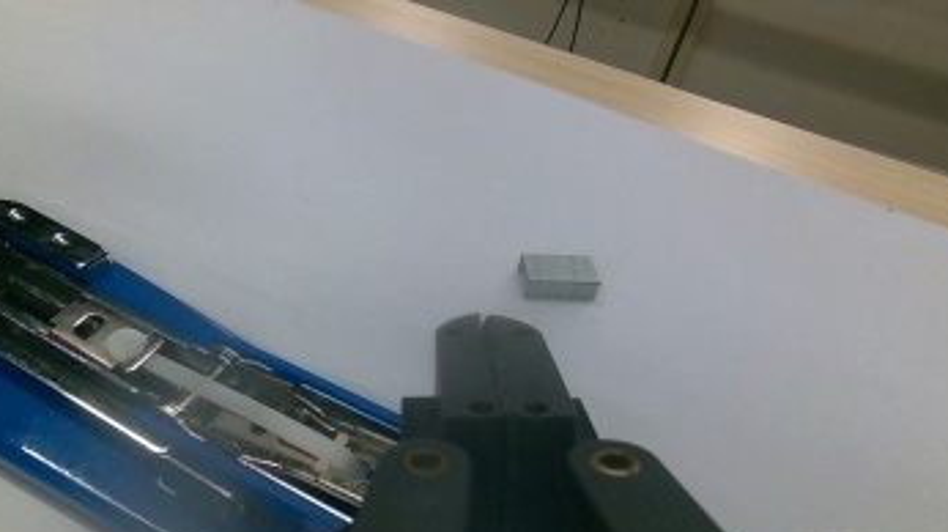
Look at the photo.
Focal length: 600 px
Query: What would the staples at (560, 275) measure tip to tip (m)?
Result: It comes to about 0.025 m.
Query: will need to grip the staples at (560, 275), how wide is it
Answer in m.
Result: 0.014 m or so.
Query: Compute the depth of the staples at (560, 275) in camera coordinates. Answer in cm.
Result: About 18.6 cm.
